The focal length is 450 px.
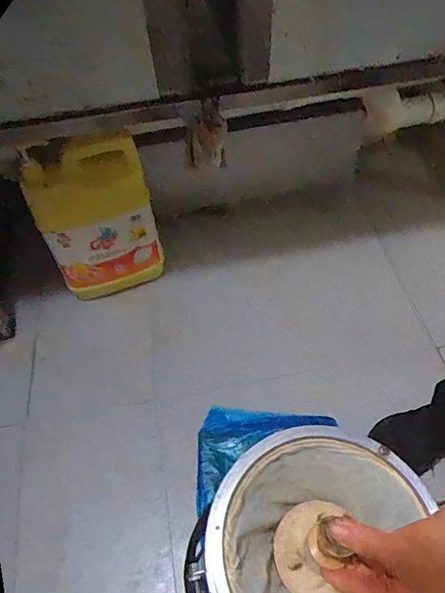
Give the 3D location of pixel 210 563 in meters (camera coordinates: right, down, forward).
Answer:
(-0.011, 0.241, 0.409)

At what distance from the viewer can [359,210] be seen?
1.270 metres

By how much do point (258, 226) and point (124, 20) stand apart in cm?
77.0

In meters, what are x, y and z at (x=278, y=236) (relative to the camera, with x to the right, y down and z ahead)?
(0.152, -0.163, 1.226)

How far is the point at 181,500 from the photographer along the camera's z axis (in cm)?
82.4

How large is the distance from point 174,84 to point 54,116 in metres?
0.171

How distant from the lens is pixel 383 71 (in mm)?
664

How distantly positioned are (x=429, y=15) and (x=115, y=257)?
68.3cm

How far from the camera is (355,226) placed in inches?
50.81

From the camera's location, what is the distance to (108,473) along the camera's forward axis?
2.766 feet

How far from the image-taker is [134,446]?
878mm

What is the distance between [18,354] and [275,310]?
59.7 centimetres

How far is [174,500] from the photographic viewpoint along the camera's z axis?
2.693ft

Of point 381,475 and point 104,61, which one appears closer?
point 381,475

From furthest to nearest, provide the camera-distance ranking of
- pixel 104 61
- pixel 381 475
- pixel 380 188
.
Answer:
pixel 380 188 → pixel 104 61 → pixel 381 475

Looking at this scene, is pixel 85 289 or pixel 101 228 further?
pixel 85 289

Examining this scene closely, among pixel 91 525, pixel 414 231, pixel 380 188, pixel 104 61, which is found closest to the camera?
pixel 104 61

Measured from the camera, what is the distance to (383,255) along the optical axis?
111.5cm

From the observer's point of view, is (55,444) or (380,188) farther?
(380,188)

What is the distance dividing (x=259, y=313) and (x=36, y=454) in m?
0.581

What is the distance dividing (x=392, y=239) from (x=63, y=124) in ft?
2.662

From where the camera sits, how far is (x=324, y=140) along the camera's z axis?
106.6cm

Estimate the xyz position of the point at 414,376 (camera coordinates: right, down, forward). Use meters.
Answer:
(0.413, 0.172, 0.975)
